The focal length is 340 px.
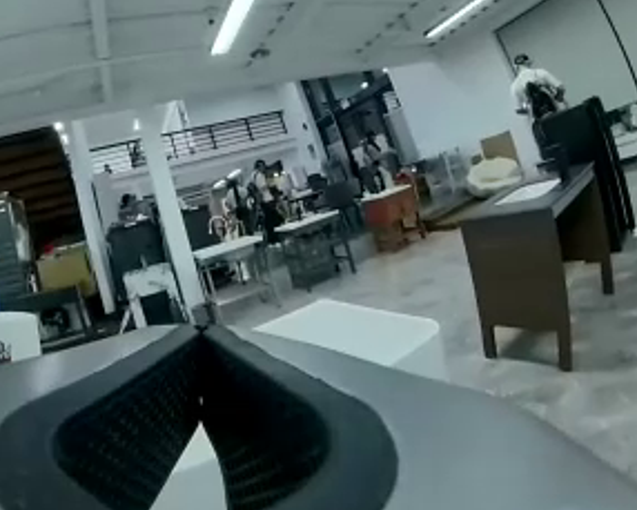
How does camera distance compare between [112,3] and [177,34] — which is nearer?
[112,3]

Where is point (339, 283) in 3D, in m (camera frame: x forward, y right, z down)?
(4.064, 0.242, 0.330)

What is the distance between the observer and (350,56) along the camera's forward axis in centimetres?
460.4

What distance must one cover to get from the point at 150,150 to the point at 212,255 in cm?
135.9

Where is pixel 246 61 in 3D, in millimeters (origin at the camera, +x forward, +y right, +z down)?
(3663, -795, -2389)

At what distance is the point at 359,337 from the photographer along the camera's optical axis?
4.358 feet

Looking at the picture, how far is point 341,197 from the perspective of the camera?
518.7 cm

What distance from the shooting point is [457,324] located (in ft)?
7.915

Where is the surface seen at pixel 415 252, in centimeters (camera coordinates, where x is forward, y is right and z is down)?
(440.4, 119.7, -0.6)

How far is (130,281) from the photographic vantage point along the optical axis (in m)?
2.792

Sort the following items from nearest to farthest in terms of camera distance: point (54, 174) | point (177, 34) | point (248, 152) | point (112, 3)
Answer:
1. point (112, 3)
2. point (177, 34)
3. point (54, 174)
4. point (248, 152)

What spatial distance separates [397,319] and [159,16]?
9.241 ft

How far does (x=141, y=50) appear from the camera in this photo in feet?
8.238

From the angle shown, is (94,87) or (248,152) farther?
(248,152)

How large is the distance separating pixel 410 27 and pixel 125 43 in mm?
3787

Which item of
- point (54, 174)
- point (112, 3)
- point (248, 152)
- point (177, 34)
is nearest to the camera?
point (112, 3)

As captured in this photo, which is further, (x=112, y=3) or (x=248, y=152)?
(x=248, y=152)

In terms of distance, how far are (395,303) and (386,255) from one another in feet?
5.713

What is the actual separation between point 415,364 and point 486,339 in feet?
3.224

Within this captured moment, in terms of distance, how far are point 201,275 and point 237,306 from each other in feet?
2.411

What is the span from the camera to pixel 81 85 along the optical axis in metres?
2.629

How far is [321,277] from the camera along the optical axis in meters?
4.483

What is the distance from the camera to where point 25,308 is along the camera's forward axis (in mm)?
2321
